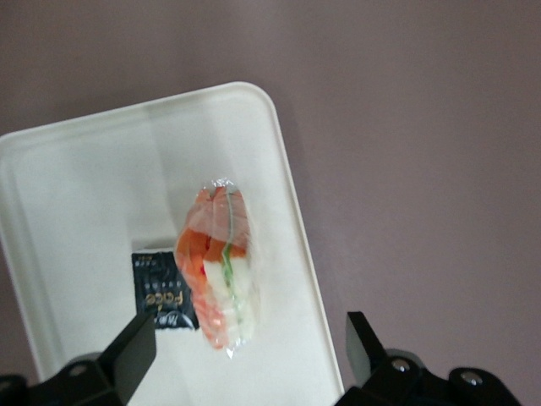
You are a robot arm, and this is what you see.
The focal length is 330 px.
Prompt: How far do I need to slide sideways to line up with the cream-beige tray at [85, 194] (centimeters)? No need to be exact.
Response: 16 cm left.

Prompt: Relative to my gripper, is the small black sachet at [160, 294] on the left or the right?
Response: Left.

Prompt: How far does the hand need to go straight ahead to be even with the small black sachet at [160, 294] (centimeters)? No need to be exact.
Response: 12 cm.

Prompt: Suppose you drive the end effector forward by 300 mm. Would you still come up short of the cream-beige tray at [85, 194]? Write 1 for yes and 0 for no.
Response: 0

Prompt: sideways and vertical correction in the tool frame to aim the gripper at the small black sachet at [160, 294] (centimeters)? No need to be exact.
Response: 9 cm left, 4 cm down.

